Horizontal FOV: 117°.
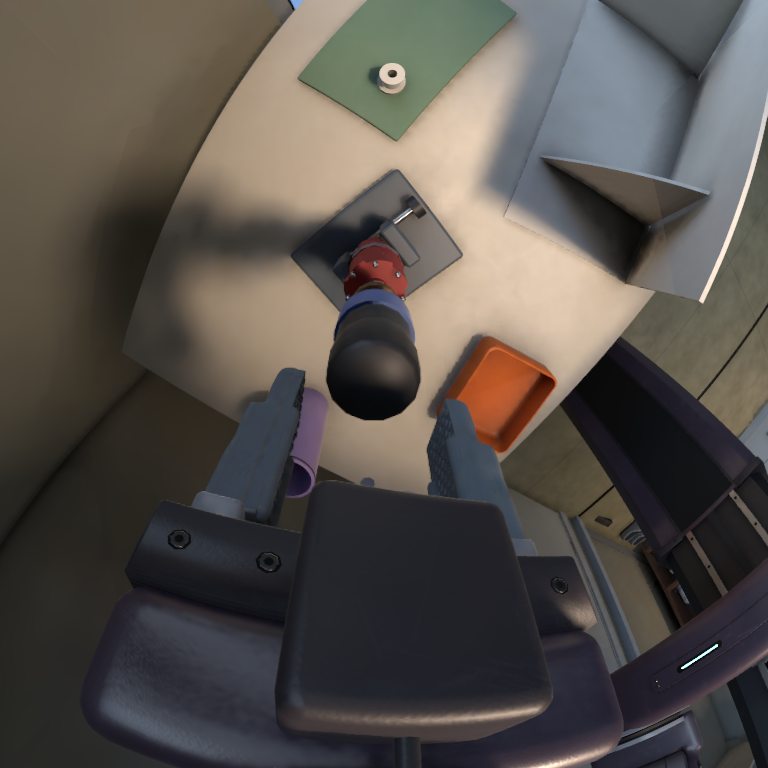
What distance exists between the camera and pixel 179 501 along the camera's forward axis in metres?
0.641

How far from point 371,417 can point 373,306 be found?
0.051 m

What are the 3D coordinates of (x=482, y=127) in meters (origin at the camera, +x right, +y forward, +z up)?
(0.105, 0.327, 0.274)

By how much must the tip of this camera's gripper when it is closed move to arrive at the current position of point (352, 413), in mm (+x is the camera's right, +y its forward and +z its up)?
(-6, -16, 1)

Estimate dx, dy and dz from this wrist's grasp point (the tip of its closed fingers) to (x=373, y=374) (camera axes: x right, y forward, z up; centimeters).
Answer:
(0.2, -2.7, 1.5)

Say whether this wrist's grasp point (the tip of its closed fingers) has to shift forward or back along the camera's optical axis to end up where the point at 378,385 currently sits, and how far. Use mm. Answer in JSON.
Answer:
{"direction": "back", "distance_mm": 25}

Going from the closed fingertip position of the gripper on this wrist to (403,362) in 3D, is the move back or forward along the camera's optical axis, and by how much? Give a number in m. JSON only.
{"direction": "back", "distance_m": 0.026}

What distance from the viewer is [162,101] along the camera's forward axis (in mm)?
282

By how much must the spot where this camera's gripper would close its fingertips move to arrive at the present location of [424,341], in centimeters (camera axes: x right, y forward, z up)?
(5.5, 29.3, 6.3)

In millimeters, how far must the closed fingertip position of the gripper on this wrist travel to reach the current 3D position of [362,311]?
43

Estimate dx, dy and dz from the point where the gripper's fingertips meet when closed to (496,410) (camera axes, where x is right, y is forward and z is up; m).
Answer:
(0.159, 0.339, -0.024)

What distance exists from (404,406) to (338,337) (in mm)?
38

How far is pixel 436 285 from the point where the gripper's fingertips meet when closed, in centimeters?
29.5

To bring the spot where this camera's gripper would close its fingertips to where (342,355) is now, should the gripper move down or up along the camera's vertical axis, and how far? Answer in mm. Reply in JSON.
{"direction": "up", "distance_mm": 22}

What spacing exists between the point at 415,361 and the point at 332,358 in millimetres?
30

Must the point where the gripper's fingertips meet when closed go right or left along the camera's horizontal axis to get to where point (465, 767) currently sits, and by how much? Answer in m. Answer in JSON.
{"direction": "right", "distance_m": 0.018}

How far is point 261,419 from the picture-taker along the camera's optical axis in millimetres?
112

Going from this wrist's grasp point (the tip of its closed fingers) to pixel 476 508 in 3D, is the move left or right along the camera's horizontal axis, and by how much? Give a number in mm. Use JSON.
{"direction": "right", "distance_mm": 20}

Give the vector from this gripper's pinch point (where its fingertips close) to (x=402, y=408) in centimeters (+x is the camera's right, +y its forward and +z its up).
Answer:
(1.3, -1.7, 0.3)

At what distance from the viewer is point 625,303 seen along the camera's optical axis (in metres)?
0.423
